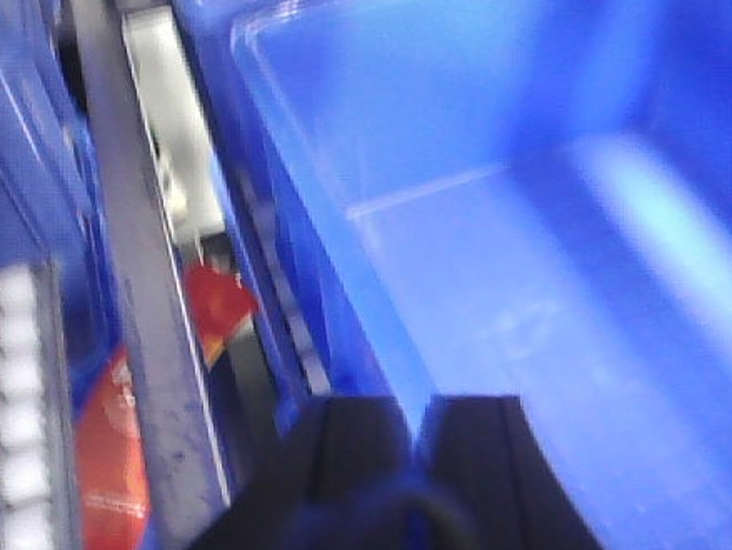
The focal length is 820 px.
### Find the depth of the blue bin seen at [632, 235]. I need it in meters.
0.507 m

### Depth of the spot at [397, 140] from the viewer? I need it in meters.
0.540 m

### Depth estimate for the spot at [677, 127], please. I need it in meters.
0.565 m

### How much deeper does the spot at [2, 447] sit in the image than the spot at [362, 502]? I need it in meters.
0.381 m

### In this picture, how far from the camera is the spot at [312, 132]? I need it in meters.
0.517 m

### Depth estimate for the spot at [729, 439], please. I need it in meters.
0.413 m

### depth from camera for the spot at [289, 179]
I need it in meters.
0.373 m

